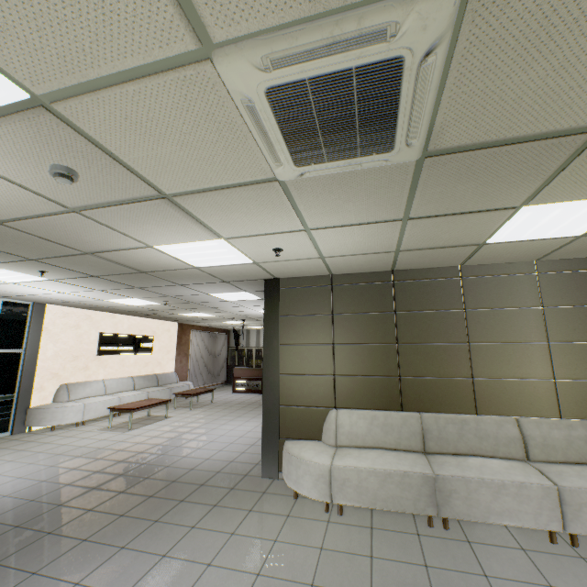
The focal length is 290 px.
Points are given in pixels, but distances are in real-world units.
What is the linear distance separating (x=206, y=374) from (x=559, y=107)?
16.0m

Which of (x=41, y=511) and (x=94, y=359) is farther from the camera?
(x=94, y=359)

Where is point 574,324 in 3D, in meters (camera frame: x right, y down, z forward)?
(3.90, 0.43, 4.07)

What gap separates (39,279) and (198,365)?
10182 millimetres

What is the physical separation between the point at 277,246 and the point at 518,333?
12.0 ft

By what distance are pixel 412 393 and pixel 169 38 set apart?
4716mm

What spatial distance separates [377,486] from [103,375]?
9534 mm

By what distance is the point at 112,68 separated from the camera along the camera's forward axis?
1.36m

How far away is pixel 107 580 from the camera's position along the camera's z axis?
2.62m

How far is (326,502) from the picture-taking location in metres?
3.73

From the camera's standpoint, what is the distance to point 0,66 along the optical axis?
1.35 m

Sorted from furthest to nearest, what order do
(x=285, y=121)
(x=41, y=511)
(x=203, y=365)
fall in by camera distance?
1. (x=203, y=365)
2. (x=41, y=511)
3. (x=285, y=121)

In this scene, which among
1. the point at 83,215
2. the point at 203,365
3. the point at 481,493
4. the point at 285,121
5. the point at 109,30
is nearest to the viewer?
the point at 109,30

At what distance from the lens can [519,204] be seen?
265 cm

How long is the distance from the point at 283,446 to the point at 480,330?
11.2ft

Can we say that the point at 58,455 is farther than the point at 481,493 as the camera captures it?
Yes

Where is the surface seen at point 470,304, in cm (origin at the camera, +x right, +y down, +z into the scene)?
(269, 17, 445)

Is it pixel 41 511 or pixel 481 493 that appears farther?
pixel 41 511

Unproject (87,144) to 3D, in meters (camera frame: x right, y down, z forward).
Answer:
(-1.30, -0.94, 1.86)

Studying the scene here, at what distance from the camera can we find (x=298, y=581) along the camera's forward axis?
2.60 m

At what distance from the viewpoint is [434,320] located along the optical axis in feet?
14.9

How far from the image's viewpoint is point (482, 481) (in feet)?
10.8

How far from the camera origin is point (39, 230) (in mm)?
3182
